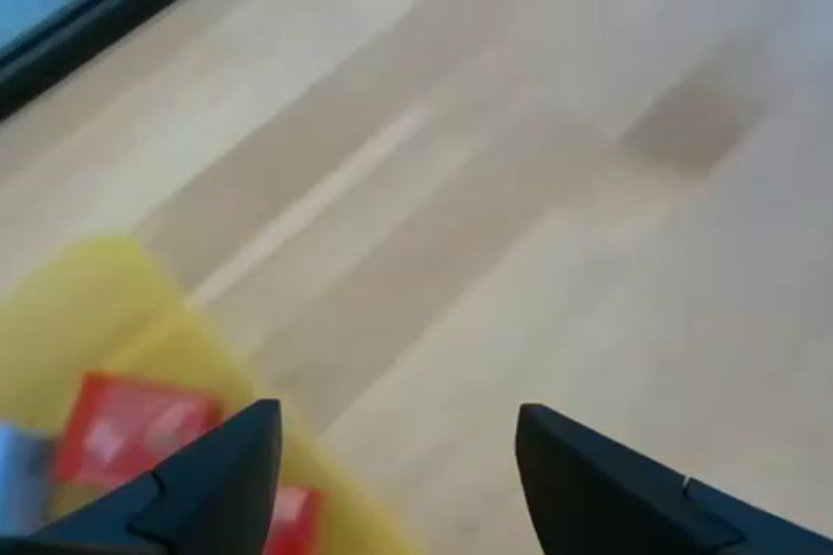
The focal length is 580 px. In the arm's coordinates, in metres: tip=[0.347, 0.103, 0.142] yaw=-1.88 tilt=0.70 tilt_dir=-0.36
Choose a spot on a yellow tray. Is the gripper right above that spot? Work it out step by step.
Yellow tray: pixel (54, 356)
Where the gripper would land: (352, 490)
Offset right in the image ≈ -0.140 m
Offset up in the image ≈ 0.059 m
Image right, in the arm's axes = (cos(yaw), sin(yaw)) = (cos(-1.88), sin(-1.88)) = (-0.304, -0.953)
Image up, in the arm's axes = (-sin(yaw), cos(yaw)) = (0.953, -0.304)
Move = offset right × image right + offset up × image up = -0.140 × (-0.304, -0.953) + 0.059 × (0.953, -0.304) = (0.099, 0.115) m
New position = tip + move = (0.347, 0.103) + (0.099, 0.115) = (0.446, 0.218) m
Length of the move = √(0.099² + 0.115²) = 0.152 m
Lined up (within 0.02 m)? 0.152 ≥ 0.02, so no
